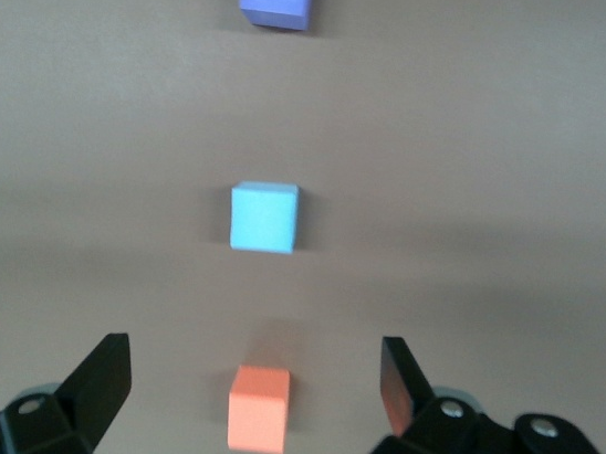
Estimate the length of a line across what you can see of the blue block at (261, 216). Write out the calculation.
True span ≈ 6.4 cm
Opposite edges: (231, 214), (296, 219)
Span in pixels = √((296 - 231)² + (219 - 214)²) = 65 px
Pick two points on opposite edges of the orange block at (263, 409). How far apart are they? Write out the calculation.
True span ≈ 6.4 cm
Opposite edges: (228, 406), (287, 412)
Span in pixels = √((287 - 228)² + (412 - 406)²) = 59 px
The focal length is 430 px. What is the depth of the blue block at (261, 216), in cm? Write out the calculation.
Depth = focal length × true span / span in pixels = 430 × 6.4 / 65 = 42.3 cm
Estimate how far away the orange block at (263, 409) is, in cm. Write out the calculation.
Depth = focal length × true span / span in pixels = 430 × 6.4 / 59 = 46.6 cm
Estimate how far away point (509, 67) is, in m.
0.437
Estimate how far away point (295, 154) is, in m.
0.469
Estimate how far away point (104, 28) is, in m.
0.463
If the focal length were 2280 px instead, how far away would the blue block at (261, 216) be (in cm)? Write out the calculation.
Depth = focal length × true span / span in pixels = 2280 × 6.4 / 65 = 224.5 cm
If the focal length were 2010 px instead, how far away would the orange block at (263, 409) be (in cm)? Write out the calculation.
Depth = focal length × true span / span in pixels = 2010 × 6.4 / 59 = 218.0 cm
